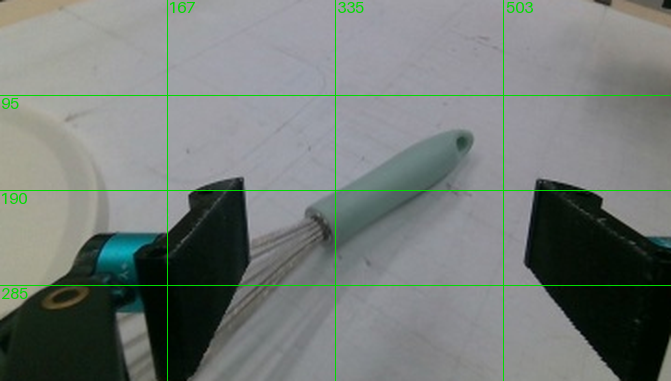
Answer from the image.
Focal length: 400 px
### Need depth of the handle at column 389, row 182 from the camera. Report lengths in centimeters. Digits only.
21.0

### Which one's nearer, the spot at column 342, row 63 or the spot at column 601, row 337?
spot at column 601, row 337

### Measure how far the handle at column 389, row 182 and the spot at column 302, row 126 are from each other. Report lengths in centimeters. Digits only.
7.8

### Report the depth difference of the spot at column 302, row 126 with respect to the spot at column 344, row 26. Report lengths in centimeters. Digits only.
-9.3

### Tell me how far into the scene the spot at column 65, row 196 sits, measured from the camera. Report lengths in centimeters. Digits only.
19.4

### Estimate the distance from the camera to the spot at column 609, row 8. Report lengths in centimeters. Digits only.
45.4

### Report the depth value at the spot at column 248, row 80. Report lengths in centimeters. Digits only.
28.5

